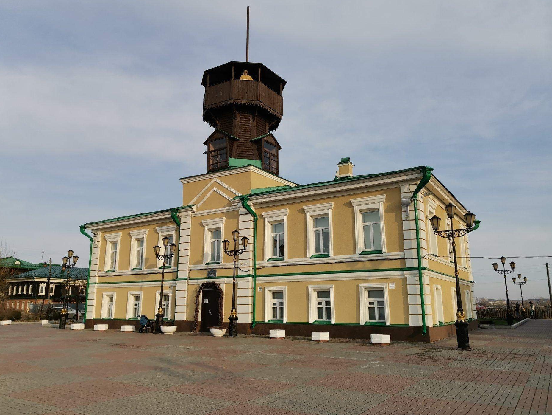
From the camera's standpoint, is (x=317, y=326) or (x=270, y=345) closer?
(x=270, y=345)

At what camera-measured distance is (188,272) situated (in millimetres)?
25191

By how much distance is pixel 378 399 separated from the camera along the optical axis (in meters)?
7.86

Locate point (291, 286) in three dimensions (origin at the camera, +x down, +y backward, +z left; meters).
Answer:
(4.11, -21.42, -0.82)

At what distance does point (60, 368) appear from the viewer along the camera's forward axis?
11564mm

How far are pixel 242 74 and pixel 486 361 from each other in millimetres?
22882

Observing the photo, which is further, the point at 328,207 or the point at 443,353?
the point at 328,207

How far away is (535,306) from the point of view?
50780 millimetres

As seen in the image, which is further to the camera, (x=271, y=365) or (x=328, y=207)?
(x=328, y=207)

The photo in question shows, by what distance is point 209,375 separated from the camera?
1035cm

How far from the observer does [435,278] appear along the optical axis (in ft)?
65.1

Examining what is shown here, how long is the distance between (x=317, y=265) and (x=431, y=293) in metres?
5.44

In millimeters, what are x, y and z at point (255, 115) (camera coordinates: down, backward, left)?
(-6186, -27715, 1380)

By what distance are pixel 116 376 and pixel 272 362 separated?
4.45 m

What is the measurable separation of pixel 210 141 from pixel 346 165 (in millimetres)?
9259

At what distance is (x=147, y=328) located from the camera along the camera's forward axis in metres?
24.9

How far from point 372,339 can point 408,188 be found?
6.77m

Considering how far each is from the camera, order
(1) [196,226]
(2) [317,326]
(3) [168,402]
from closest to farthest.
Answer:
1. (3) [168,402]
2. (2) [317,326]
3. (1) [196,226]

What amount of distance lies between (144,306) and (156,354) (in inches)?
532

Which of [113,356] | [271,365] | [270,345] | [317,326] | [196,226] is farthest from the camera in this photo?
[196,226]

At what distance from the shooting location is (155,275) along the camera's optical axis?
27.2 metres

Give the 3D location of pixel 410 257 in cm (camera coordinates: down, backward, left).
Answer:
(220, -1814, -591)

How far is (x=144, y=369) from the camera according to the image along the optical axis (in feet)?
37.2
